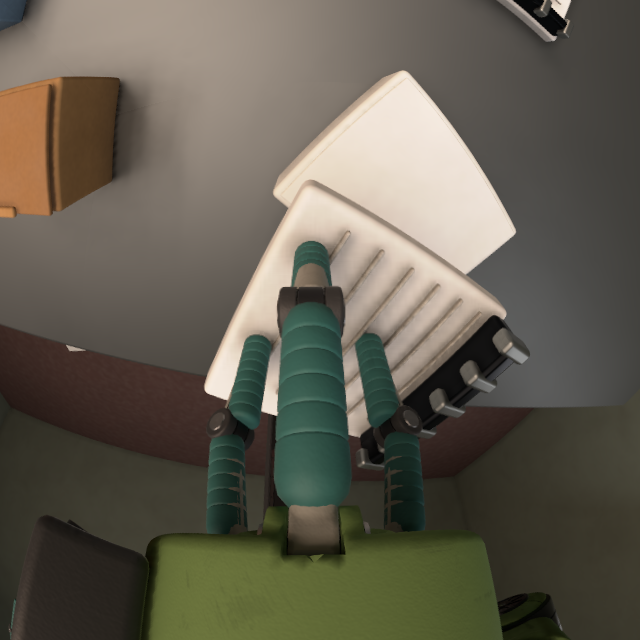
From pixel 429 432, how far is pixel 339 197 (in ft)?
0.460

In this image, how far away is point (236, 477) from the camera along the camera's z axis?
92 millimetres

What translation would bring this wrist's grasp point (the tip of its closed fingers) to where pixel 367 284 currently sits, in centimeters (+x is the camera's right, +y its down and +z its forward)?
(2.4, -2.1, 0.0)

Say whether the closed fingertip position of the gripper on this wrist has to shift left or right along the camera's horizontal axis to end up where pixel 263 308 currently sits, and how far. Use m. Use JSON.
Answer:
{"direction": "left", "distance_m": 0.023}

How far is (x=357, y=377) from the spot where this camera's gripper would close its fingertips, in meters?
0.048

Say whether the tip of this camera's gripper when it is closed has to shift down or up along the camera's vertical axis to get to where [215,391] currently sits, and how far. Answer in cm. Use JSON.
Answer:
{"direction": "down", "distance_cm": 3.8}

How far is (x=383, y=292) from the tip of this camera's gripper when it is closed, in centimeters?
3.7

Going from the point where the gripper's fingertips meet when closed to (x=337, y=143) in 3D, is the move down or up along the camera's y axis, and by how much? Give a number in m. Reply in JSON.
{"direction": "up", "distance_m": 0.130}

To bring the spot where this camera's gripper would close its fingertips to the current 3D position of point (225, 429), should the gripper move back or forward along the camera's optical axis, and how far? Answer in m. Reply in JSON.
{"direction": "back", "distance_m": 0.028}

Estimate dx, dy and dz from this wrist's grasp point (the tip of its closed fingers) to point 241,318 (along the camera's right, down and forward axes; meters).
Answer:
(-0.034, -0.006, 0.009)

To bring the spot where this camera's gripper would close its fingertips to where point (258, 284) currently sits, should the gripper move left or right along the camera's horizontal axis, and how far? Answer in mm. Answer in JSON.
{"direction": "left", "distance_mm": 24}

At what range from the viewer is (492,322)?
0.143 metres

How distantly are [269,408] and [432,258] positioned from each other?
0.435ft

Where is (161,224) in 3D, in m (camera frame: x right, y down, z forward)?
(-0.165, -0.100, 0.276)

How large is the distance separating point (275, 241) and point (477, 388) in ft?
0.404

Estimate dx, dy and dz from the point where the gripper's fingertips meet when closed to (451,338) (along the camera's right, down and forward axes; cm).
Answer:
(7.6, 0.5, 2.3)

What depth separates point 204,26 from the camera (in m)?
0.158

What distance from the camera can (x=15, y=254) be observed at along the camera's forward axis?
0.265 m

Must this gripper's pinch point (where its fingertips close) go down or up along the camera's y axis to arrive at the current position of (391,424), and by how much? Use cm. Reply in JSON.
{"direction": "down", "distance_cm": 3.5}

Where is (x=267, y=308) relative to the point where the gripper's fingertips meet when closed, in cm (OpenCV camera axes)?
(-2.1, -1.1, 0.6)
